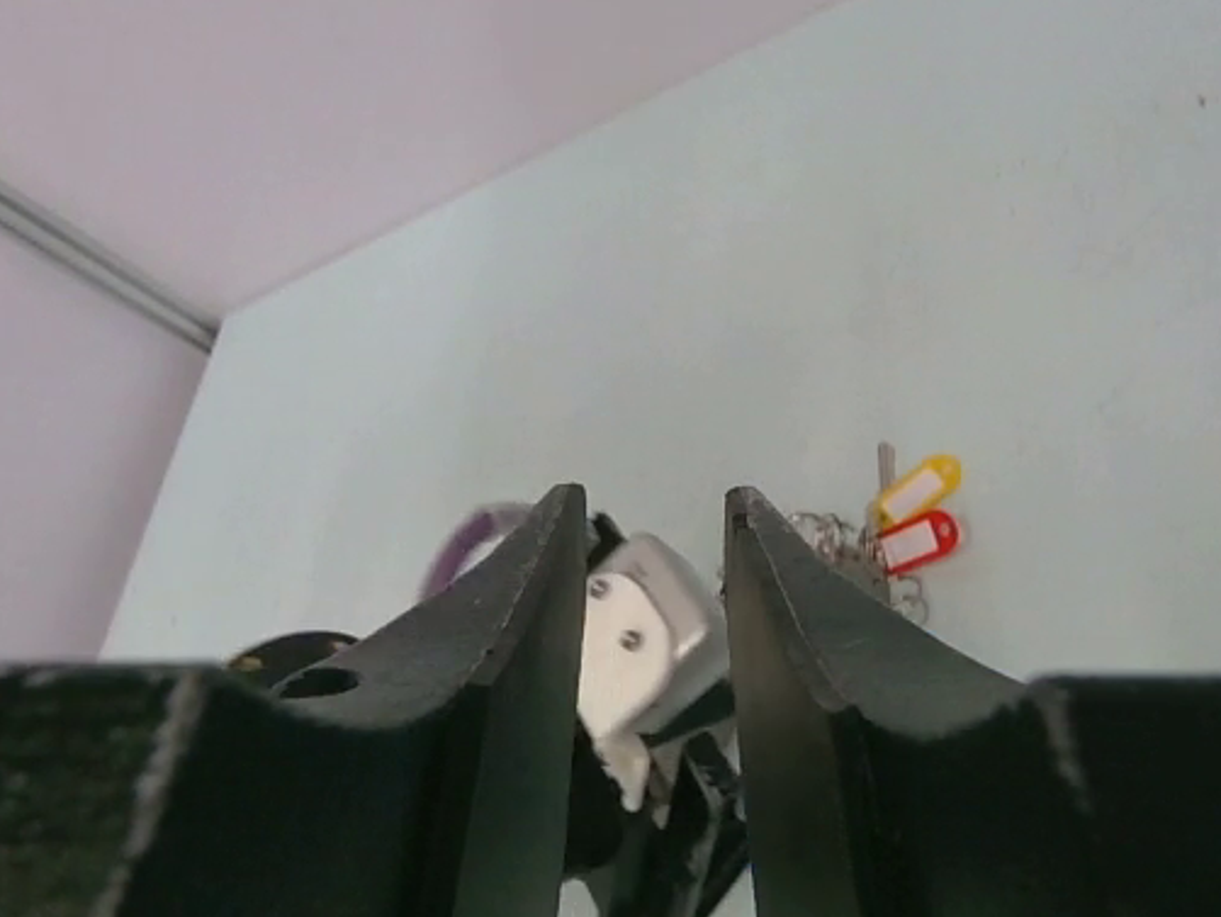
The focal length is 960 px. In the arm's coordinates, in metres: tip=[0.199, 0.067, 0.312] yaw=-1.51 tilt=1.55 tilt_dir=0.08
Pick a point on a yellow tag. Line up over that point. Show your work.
Yellow tag: pixel (932, 480)
Going straight down, the gripper lands at: (1115, 859)
Error right in the picture ≈ -0.036 m
Error up in the picture ≈ 0.175 m
Picture right, in the arm's axes = (cos(yaw), sin(yaw)) = (cos(-1.51), sin(-1.51)) = (0.061, -0.998)
Picture up, in the arm's axes = (-sin(yaw), cos(yaw)) = (0.998, 0.061)
Move = error right × picture right + error up × picture up = -0.036 × (0.061, -0.998) + 0.175 × (0.998, 0.061) = (0.172, 0.047) m
Target = tip + move = (0.199, 0.067) + (0.172, 0.047) = (0.371, 0.114) m
Length of the move = √(0.172² + 0.047²) = 0.178 m
Lined up to begin with (within 0.02 m)? 0.178 ≥ 0.02, so no
